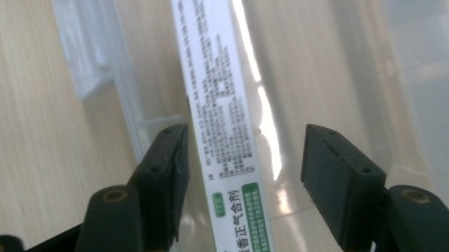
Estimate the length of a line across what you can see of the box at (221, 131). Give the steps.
Real size: about 2.6 cm
Edge pixels: (196, 136), (250, 126)
Apparent size = sqrt((250 - 196)^2 + (136 - 126)^2) = 55 px
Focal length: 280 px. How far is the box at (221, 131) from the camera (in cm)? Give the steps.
Depth = focal length * real size / apparent size = 280 * 2.6 / 55 = 13.2 cm
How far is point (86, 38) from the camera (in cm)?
13.5
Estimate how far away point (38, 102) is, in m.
0.220
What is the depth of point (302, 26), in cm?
23.4
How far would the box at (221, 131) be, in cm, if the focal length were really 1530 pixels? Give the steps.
Depth = focal length * real size / apparent size = 1530 * 2.6 / 55 = 72.3 cm
